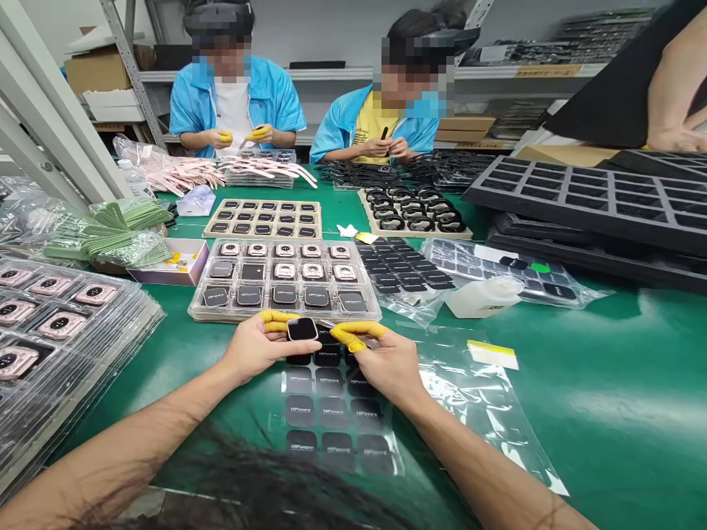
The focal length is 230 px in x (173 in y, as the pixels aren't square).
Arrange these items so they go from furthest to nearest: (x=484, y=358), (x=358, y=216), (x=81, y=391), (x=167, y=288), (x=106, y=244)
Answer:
(x=358, y=216)
(x=484, y=358)
(x=167, y=288)
(x=106, y=244)
(x=81, y=391)

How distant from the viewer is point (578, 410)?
437 millimetres

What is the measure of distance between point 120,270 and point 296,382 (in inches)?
17.54

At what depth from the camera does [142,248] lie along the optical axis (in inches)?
12.42

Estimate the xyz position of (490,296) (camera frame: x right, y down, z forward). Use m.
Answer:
(0.192, 0.065, 0.466)

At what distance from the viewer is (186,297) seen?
35.9 cm

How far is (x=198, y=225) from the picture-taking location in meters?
0.536

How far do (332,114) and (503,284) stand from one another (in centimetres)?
102.4

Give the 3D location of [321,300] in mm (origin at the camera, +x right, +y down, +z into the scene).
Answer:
(-51, 78, 391)

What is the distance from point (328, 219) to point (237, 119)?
2.393 feet

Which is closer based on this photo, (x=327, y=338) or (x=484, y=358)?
(x=327, y=338)

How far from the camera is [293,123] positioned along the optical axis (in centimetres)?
96.0

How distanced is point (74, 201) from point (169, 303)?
39.6 centimetres

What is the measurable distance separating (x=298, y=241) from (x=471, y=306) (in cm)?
33.4

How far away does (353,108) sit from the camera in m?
0.991

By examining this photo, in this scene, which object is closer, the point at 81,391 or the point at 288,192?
the point at 81,391

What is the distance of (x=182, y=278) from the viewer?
36.5 cm

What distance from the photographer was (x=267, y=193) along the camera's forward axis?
76.7cm

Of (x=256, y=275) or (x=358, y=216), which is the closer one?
(x=256, y=275)

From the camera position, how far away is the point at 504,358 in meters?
0.466

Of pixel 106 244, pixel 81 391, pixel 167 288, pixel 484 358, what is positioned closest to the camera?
pixel 81 391

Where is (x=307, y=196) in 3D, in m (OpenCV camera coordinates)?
(-0.146, -0.297, 0.777)

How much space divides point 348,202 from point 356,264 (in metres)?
0.393
